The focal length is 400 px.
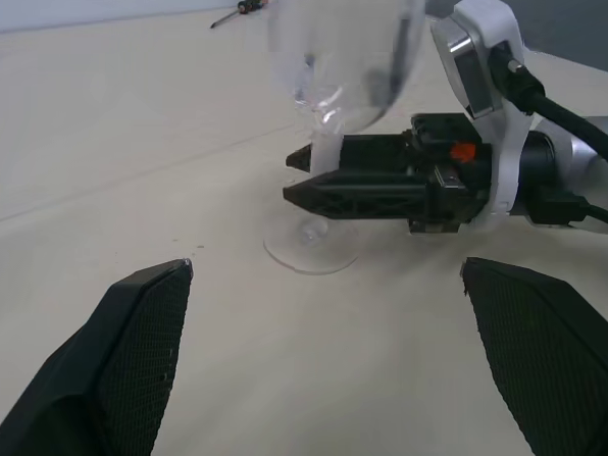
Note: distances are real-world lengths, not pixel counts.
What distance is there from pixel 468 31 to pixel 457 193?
74 millimetres

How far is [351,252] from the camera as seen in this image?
0.266 metres

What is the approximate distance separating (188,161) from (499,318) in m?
0.288

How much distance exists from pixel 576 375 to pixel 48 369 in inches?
3.24

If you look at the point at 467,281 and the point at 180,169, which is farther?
the point at 180,169

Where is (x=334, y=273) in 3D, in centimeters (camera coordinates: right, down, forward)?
(1.8, 2.9, 25.2)

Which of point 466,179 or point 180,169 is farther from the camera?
point 180,169

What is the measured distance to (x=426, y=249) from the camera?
27.1 centimetres

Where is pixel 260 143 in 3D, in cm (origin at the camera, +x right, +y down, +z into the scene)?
(-3.9, -7.6, 36.0)

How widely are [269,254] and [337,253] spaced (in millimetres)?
44

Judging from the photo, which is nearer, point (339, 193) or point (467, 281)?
point (467, 281)

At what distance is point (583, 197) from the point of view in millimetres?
207

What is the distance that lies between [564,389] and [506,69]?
137 mm

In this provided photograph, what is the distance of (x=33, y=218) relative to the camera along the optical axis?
0.867 feet

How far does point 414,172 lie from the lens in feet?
0.713

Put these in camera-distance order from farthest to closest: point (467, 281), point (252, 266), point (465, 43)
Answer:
point (252, 266) → point (465, 43) → point (467, 281)

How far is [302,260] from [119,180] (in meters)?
0.157

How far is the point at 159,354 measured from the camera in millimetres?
78

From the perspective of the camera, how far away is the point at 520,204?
0.714 ft

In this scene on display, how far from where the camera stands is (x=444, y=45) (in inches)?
6.88

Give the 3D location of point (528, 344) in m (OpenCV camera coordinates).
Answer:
(0.042, 0.022, 0.076)

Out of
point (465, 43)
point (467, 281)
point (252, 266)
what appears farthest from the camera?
point (252, 266)

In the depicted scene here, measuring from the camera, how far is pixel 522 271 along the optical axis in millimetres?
85
